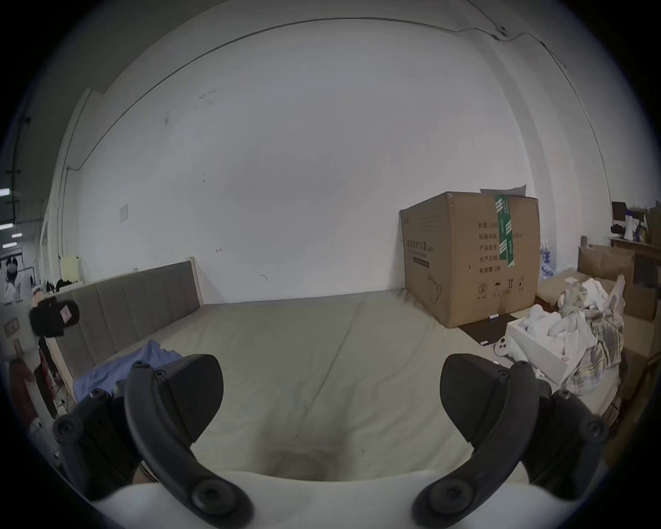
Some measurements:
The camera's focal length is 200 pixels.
Along the camera's viewing axis, the spot at pixel (382, 171) is 1.137 m out.
The range from the camera to the spot at pixel (472, 270) is 0.593 m.
Along the camera's viewing axis, the spot at pixel (173, 183) is 1.212 m out.
